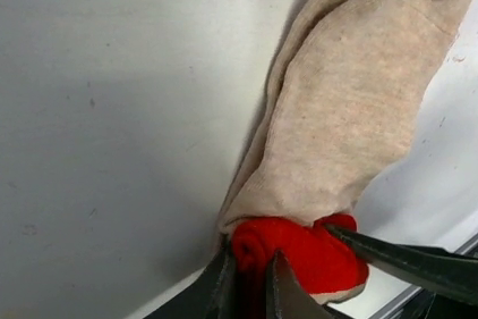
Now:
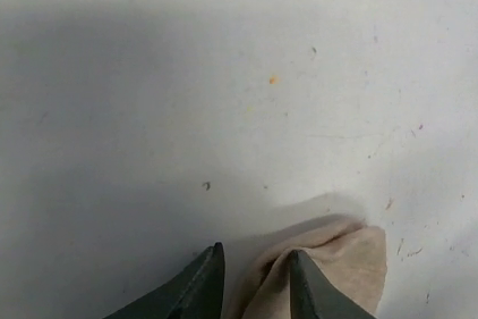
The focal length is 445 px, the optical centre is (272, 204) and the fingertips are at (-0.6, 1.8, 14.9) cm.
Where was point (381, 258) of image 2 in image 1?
[455, 18]
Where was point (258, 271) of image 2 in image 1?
out of view
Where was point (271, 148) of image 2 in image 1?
out of view
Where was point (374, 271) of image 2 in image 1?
[443, 33]
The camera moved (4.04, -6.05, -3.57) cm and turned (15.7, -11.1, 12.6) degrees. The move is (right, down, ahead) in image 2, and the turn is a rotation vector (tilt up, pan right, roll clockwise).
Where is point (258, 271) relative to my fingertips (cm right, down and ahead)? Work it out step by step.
In image 1: out of view, so can't triangulate
Estimated depth ≈ 16.6 cm
Right of the camera = (x − centre x) × depth ÷ focal length = (258 − 272) × 16.6 ÷ 445 = -0.5 cm
Down from the camera = (y − centre y) × depth ÷ focal length = (271 − 204) × 16.6 ÷ 445 = 2.5 cm
Offset = (right, down, depth) − fingertips = (-0.5, 2.5, 16.6) − (-0.6, 1.8, 14.9) = (0.1, 0.7, 1.7) cm
Would closing now pinch that exact spot? maybe
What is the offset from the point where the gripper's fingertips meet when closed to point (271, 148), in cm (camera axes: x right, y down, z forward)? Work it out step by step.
In image 1: out of view, so can't triangulate
Estimated depth ≈ 16.0 cm
Right of the camera = (x − centre x) × depth ÷ focal length = (271 − 272) × 16.0 ÷ 445 = 0.0 cm
Down from the camera = (y − centre y) × depth ÷ focal length = (148 − 204) × 16.0 ÷ 445 = -2.0 cm
Offset = (right, down, depth) − fingertips = (0.0, -2.0, 16.0) − (-0.6, 1.8, 14.9) = (0.6, -3.8, 1.1) cm
Would closing now pinch that exact spot? no
